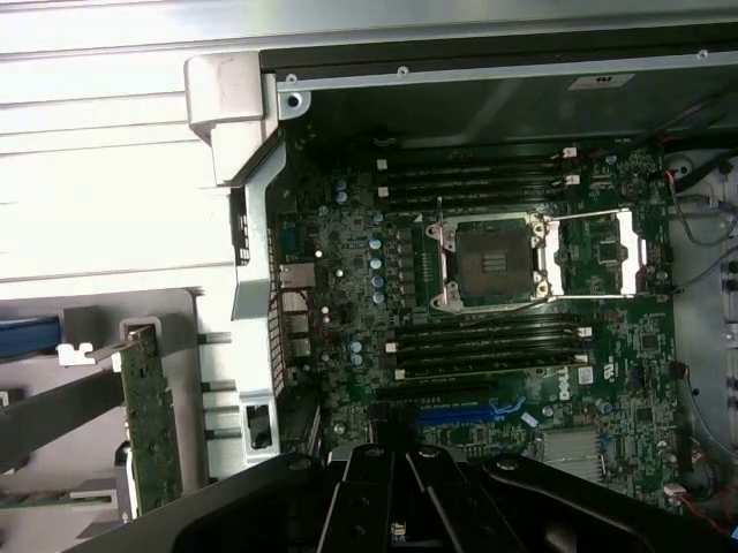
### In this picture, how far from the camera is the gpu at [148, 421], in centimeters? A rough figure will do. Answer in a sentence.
The range from the camera to the gpu at [148, 421] is 31 cm.

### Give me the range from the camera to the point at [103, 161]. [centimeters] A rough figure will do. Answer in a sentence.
From where the picture was taken, the point at [103, 161] is about 37 cm away.

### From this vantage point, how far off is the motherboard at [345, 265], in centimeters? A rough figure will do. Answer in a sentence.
Along the camera's viewing axis, the motherboard at [345, 265] is 35 cm out.

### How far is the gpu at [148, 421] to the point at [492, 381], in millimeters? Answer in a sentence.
As the crow flies, the gpu at [148, 421] to the point at [492, 381] is 254 mm.

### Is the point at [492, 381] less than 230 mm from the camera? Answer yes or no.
no

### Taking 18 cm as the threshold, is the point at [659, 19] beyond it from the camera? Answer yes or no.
yes

